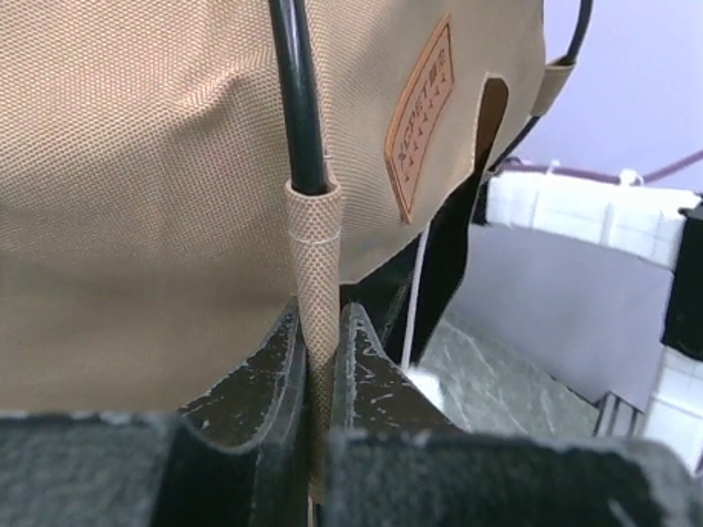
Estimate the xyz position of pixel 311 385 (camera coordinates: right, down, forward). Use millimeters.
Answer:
(-6, 19, 93)

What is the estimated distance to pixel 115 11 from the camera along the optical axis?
11.2cm

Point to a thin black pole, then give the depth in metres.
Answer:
(287, 25), 0.096 metres

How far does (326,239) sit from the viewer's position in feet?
0.357

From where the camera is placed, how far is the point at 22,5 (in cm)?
10.7

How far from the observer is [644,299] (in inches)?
32.50

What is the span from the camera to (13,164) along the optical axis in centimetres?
11.0

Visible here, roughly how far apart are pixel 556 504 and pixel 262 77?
0.338 feet

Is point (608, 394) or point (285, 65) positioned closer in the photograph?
point (285, 65)

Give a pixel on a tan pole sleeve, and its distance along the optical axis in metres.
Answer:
(313, 262), 0.109 metres

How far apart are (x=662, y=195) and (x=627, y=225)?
1.49 inches

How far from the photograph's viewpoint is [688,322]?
0.487 meters

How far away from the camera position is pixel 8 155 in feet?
0.358

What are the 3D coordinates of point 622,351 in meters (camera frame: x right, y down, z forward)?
(0.399, 0.129, 0.880)

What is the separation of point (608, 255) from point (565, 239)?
60 mm

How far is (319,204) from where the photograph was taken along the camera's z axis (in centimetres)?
10.5

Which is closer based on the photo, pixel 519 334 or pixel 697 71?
pixel 697 71

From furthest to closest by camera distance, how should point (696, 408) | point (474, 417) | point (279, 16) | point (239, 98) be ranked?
point (474, 417) → point (696, 408) → point (239, 98) → point (279, 16)

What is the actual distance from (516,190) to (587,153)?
250mm

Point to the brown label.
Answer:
[420, 117]
